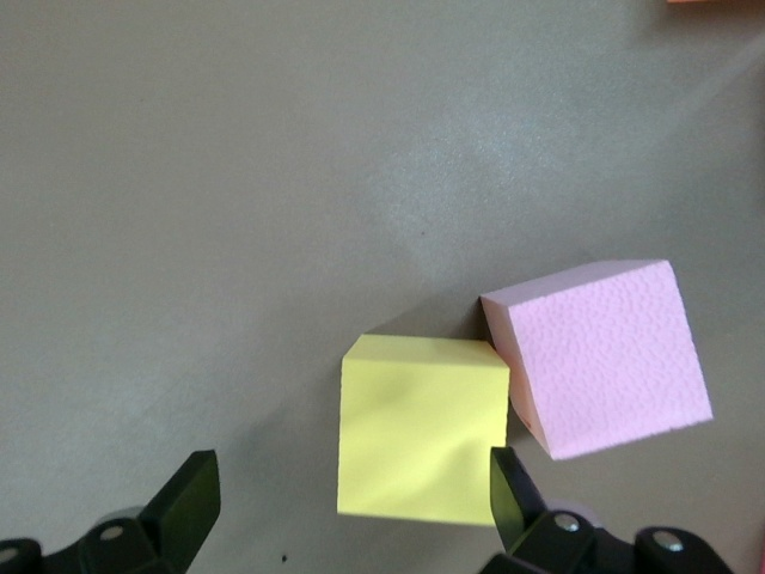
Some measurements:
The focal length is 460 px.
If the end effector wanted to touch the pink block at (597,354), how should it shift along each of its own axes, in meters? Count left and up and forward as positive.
-0.09, 0.04, 0.01
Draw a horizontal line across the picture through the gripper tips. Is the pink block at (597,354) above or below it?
above
